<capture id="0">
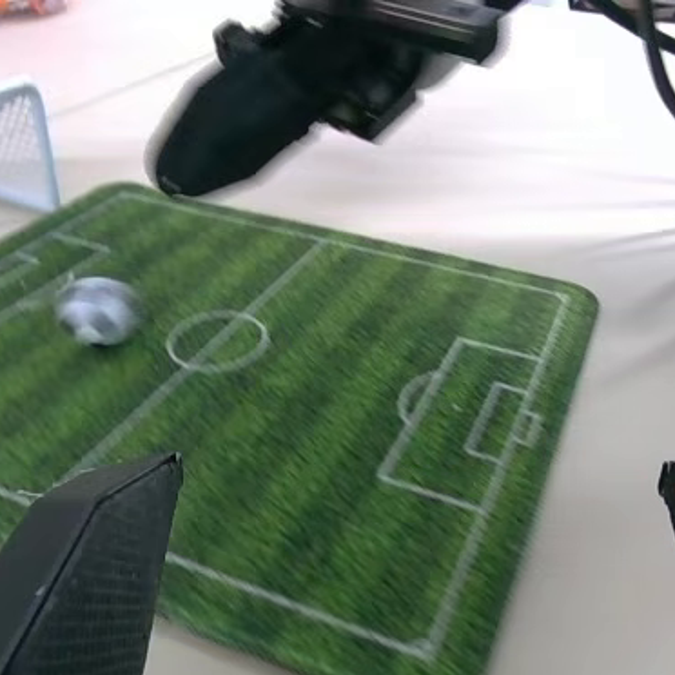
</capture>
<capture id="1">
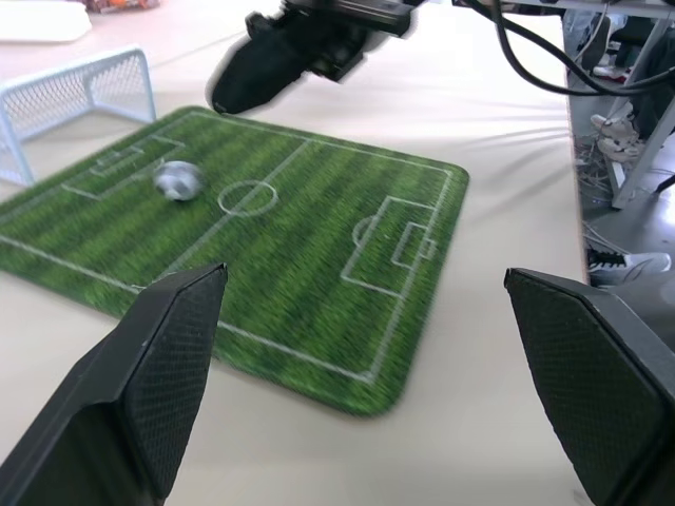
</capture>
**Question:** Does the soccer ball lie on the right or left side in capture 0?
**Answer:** Left

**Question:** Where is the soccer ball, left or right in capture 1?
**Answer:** Left

